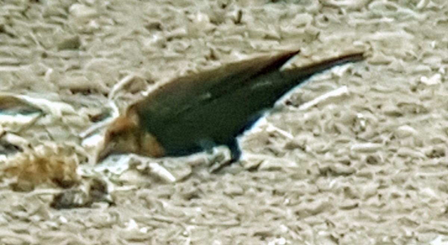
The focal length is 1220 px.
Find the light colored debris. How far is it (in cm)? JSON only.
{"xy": [325, 98], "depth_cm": 93.0}
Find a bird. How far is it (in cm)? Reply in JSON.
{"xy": [210, 106], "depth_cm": 91.0}
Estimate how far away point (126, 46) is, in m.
0.94
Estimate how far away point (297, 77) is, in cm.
94.0
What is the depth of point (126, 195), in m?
0.88
